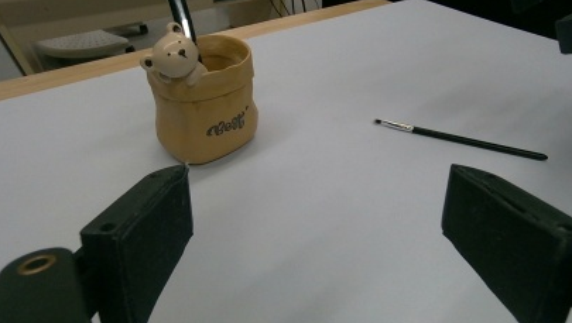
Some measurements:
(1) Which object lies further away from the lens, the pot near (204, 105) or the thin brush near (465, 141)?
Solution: thin brush
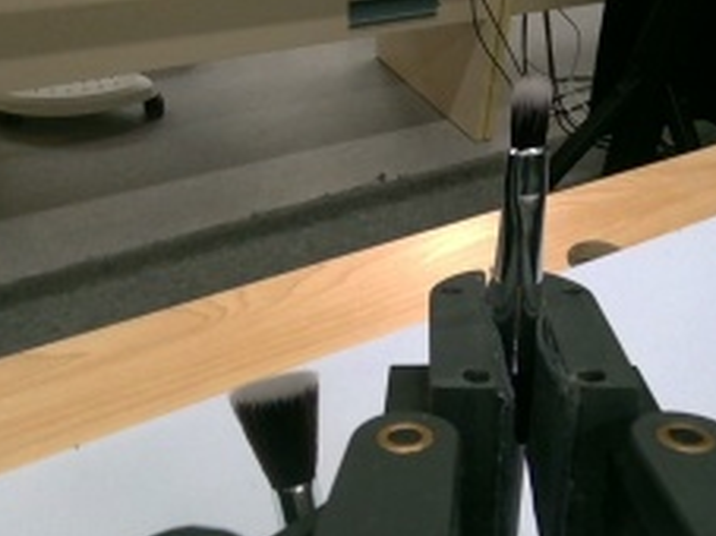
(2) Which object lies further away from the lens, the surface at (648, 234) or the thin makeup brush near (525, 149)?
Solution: surface at (648, 234)
